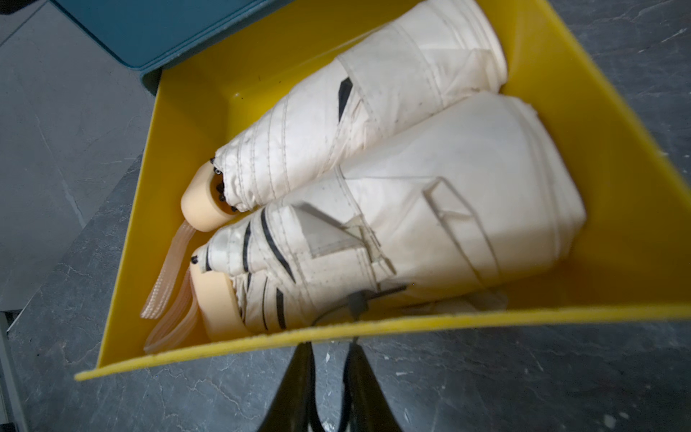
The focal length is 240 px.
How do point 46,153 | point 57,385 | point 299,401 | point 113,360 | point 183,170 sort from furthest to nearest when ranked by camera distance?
point 46,153, point 57,385, point 183,170, point 113,360, point 299,401

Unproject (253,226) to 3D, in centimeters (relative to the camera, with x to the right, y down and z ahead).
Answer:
(-3.3, 0.4, 10.1)

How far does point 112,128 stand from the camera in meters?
0.44

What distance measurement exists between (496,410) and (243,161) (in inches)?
7.66

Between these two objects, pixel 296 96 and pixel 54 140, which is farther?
pixel 54 140

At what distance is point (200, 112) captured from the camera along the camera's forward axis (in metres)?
0.17

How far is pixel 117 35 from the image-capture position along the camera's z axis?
0.397 ft

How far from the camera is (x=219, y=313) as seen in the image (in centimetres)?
11.1

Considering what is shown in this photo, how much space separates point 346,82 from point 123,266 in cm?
13.0

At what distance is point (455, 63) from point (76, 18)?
0.17 m

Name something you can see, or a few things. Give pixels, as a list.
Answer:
- yellow plastic drawer (617, 224)

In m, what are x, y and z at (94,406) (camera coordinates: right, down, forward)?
(-0.236, 0.177, 0.240)

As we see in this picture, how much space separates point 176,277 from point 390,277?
0.11 m

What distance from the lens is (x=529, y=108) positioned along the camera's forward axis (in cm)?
7.8

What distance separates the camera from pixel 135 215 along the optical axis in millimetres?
122

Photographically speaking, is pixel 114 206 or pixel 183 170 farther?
pixel 114 206

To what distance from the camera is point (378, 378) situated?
8.0 centimetres

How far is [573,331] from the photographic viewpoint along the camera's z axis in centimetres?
14.2
